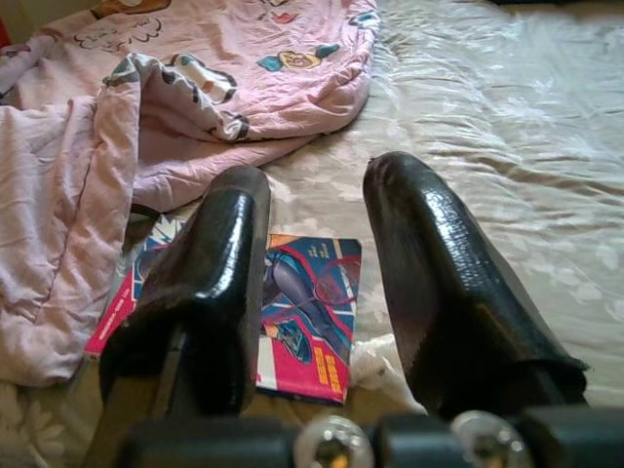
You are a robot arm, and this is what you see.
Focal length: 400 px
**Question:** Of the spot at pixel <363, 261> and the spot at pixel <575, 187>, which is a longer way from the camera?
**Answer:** spot at pixel <575, 187>

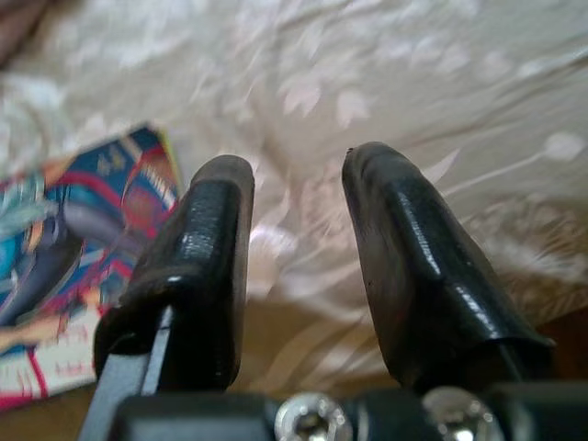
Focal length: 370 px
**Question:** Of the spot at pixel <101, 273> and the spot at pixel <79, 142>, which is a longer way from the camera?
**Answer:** spot at pixel <79, 142>

